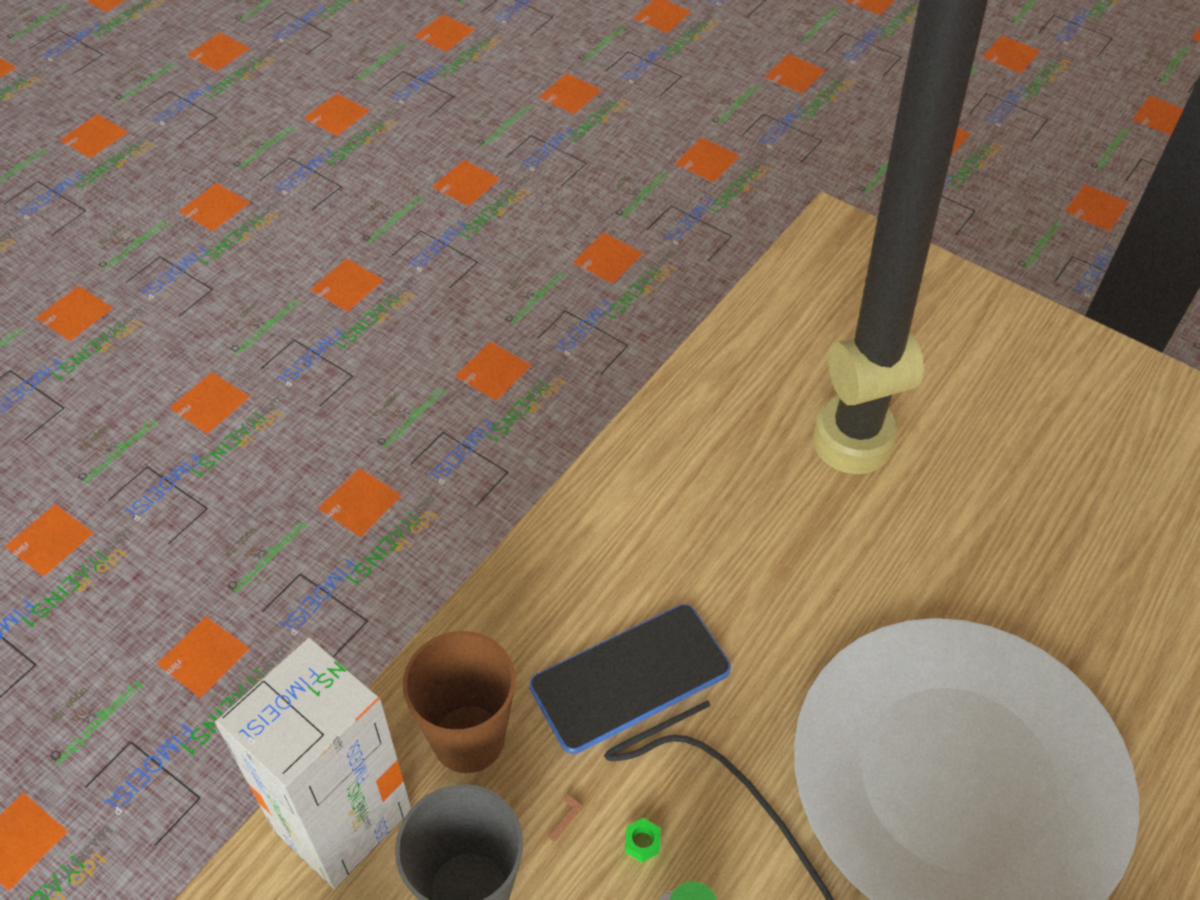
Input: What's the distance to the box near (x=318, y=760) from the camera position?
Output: 79.1 centimeters
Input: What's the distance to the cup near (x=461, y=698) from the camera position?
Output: 100.8 centimeters
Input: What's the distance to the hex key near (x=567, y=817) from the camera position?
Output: 96.4 centimeters
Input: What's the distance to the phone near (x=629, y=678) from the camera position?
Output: 103.0 centimeters
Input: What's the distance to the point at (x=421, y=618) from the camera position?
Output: 185.2 centimeters
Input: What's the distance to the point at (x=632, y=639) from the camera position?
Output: 105.1 centimeters
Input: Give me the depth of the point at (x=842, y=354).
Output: 107.7 centimeters
